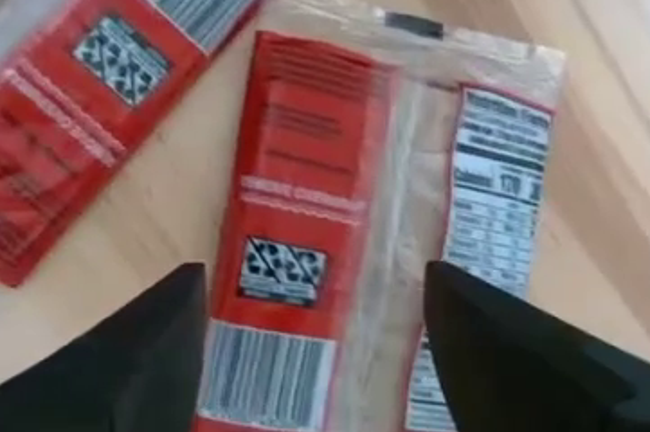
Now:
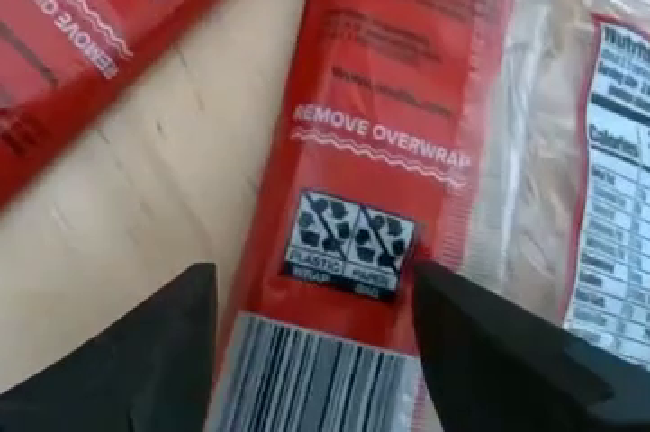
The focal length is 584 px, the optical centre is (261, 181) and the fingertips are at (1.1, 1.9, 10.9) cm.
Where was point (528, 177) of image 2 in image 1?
[406, 212]
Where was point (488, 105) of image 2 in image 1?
[378, 162]
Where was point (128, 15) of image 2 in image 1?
[120, 122]
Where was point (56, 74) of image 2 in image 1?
[74, 168]
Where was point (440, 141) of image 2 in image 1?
[342, 193]
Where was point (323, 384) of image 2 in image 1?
[268, 362]
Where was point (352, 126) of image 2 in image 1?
[280, 190]
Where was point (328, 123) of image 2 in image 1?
[264, 189]
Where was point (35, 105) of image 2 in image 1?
[60, 190]
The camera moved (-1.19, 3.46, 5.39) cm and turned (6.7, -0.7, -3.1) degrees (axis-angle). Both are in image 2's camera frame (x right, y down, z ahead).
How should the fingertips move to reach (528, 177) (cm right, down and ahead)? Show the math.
In image 1: (406, 212)
Lens distortion: small
Corrected for the turn = (406, 212) rotated by (-6.7, 0.7, 3.1) degrees = (412, 290)
Disparity in x = 412 - 528 = -116 px
Pixels from centre = 412 - 261 = 151 px
Depth = (focal length * move right - pixels from centre * move ahead) / disparity = (584 * (-1.19) - 151 * 5.39) / (-116) = (-694.96 - 813.89) / (-116) = -1508.85 / (-116) = 13.0 cm
Right of the camera = (x - centre x) * depth / focal length = (528 - 261) * 13.0 / 584 = 5.9 cm
Down from the camera = (y - centre y) * depth / focal length = (177 - 181) * 13.0 / 584 = -0.1 cm
Offset = (right, down, depth) - fingertips = (5.9, -0.1, 13.0) - (1.1, 1.9, 10.9) = (4.8, -2.0, 2.1) cm
Is that point where the fingertips would close? no
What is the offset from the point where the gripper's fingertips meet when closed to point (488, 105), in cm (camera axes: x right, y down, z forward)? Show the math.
In image 1: (378, 162)
Lens distortion: small
Corrected for the turn = (378, 162) rotated by (-6.7, 0.7, 3.1) degrees = (385, 237)
Disparity in y = 237 - 105 = 132 px
Pixels from centre = 237 - 181 = 56 px
Depth = (focal length * move down - pixels from centre * move ahead) / disparity = (584 * 3.46 - 56 * 5.39) / 132 = (2020.64 - 301.84) / 132 = 1718.8 / 132 = 13.0 cm
Right of the camera = (x - centre x) * depth / focal length = (488 - 261) * 13.0 / 584 = 5.1 cm
Down from the camera = (y - centre y) * depth / focal length = (105 - 181) * 13.0 / 584 = -1.7 cm
Offset = (right, down, depth) - fingertips = (5.1, -1.7, 13.0) - (1.1, 1.9, 10.9) = (4.0, -3.6, 2.1) cm
Is that point where the fingertips would close? no
